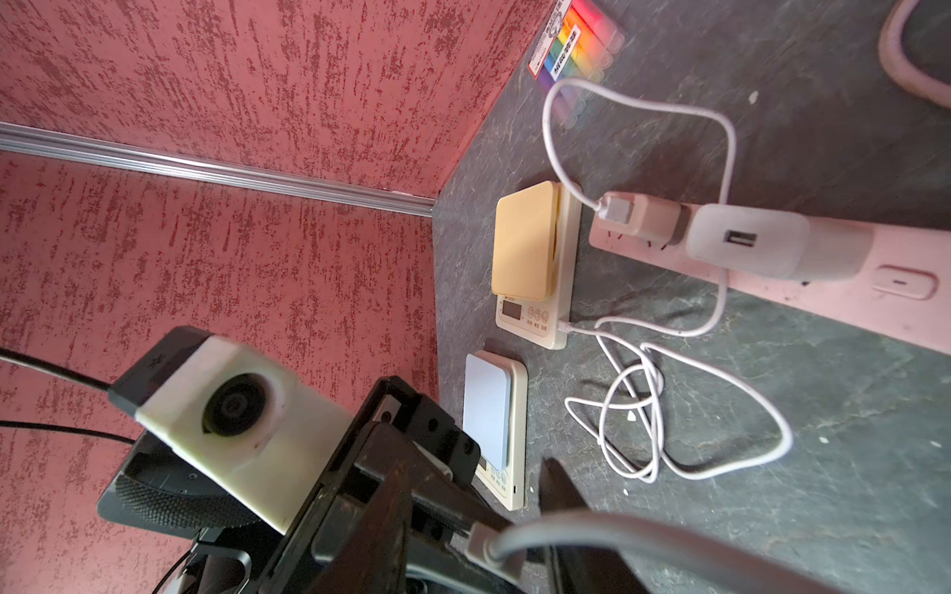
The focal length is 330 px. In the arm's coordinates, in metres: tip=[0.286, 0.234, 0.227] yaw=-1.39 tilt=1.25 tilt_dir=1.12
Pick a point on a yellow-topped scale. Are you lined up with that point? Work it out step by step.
Yellow-topped scale: at (530, 246)
Going straight down, the gripper lands at: (849, 418)
Error right in the picture ≈ -0.234 m
Error up in the picture ≈ 0.139 m
Picture right, in the arm's axes = (cos(yaw), sin(yaw)) = (cos(-1.39), sin(-1.39)) = (0.180, -0.984)
Picture up, in the arm's axes = (-sin(yaw), cos(yaw)) = (0.984, 0.180)
Move = error right × picture right + error up × picture up = -0.234 × (0.180, -0.984) + 0.139 × (0.984, 0.180) = (0.095, 0.255) m
Goal = tip + move = (0.286, 0.234) + (0.095, 0.255) = (0.381, 0.489) m
Distance to move = √(0.095² + 0.255²) = 0.272 m
Lined up (within 0.02 m)? 0.272 ≥ 0.02, so no
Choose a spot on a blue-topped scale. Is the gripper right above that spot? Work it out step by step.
Blue-topped scale: at (489, 411)
Going straight down, the gripper lands at: (849, 418)
Error right in the picture ≈ -0.342 m
Error up in the picture ≈ -0.053 m (measured parallel to the ground, though from here the point appears above the landing spot)
Picture right, in the arm's axes = (cos(yaw), sin(yaw)) = (cos(-1.39), sin(-1.39)) = (0.180, -0.984)
Picture up, in the arm's axes = (-sin(yaw), cos(yaw)) = (0.984, 0.180)
Move = error right × picture right + error up × picture up = -0.342 × (0.180, -0.984) + (-0.053) × (0.984, 0.180) = (-0.114, 0.327) m
Goal = tip + move = (0.286, 0.234) + (-0.114, 0.327) = (0.172, 0.561) m
Distance to move = √((-0.114)² + 0.327²) = 0.346 m
Lined up (within 0.02 m)? 0.346 ≥ 0.02, so no
